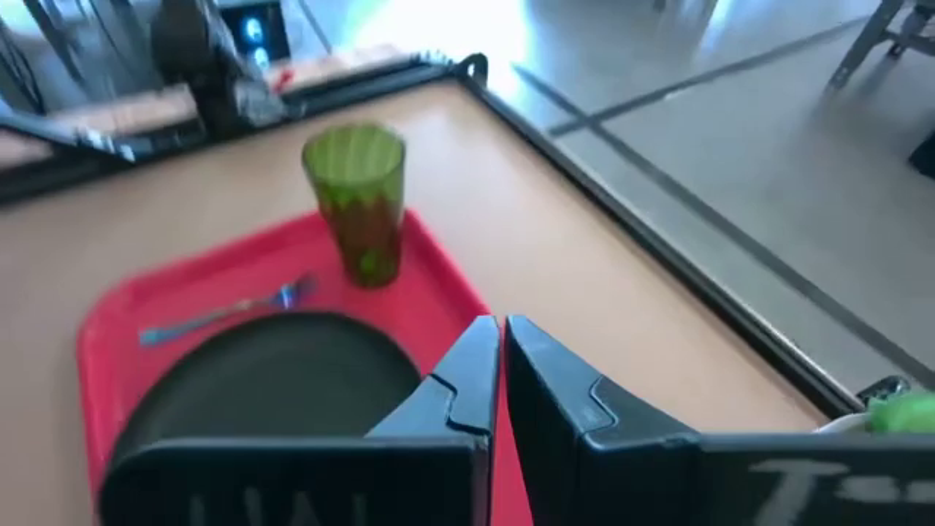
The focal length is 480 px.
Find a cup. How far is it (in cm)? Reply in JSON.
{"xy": [355, 154], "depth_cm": 46.4}
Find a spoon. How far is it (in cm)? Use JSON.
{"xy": [284, 300], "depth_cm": 51.9}
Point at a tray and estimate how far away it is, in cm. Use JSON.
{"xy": [424, 309], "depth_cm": 51.7}
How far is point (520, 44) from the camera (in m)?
3.194
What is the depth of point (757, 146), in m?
2.475
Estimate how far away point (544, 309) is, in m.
0.527
